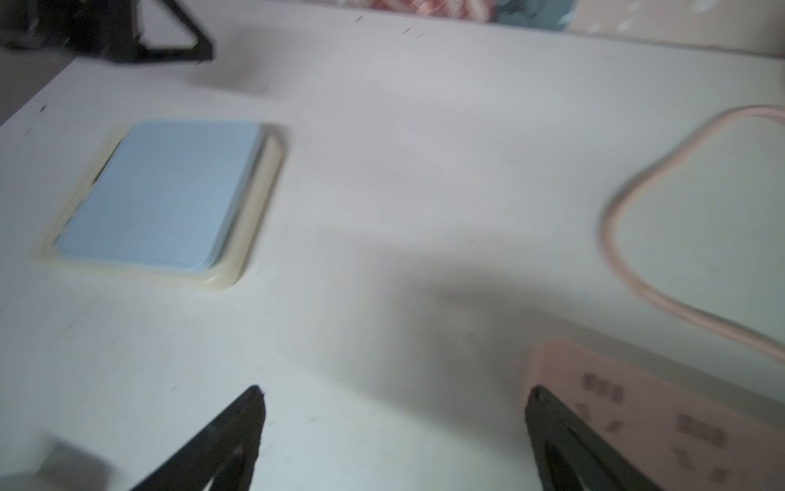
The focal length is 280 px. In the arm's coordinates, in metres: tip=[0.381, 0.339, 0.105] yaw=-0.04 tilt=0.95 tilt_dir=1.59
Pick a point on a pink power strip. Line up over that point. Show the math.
Pink power strip: pixel (662, 408)
Spot straight below the gripper: (407, 399)
Error right in the image ≈ 0.126 m
Error up in the image ≈ -0.003 m
Image right, in the arm's axes = (cos(yaw), sin(yaw)) = (cos(-0.04), sin(-0.04)) = (0.999, -0.040)
Image up, in the arm's axes = (-sin(yaw), cos(yaw)) = (0.040, 0.999)
Move = error right · image right + error up · image up = 0.126 · (0.999, -0.040) + (-0.003) · (0.040, 0.999) = (0.126, -0.008) m
New position = tip + move = (0.381, 0.339) + (0.126, -0.008) = (0.507, 0.331) m
Length of the move = √(0.126² + (-0.008)²) = 0.126 m
Lined up already (within 0.02 m)? 0.126 ≥ 0.02, so no
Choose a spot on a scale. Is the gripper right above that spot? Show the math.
Scale: pixel (166, 194)
Spot straight below the gripper: (407, 399)
Error right in the image ≈ -0.186 m
Error up in the image ≈ 0.130 m
Image right, in the arm's axes = (cos(yaw), sin(yaw)) = (cos(-0.04), sin(-0.04)) = (0.999, -0.040)
Image up, in the arm's axes = (-sin(yaw), cos(yaw)) = (0.040, 0.999)
Move = error right · image right + error up · image up = -0.186 · (0.999, -0.040) + 0.130 · (0.040, 0.999) = (-0.181, 0.137) m
New position = tip + move = (0.381, 0.339) + (-0.181, 0.137) = (0.200, 0.476) m
Length of the move = √((-0.181)² + 0.137²) = 0.227 m
Lined up (within 0.02 m)? 0.227 ≥ 0.02, so no
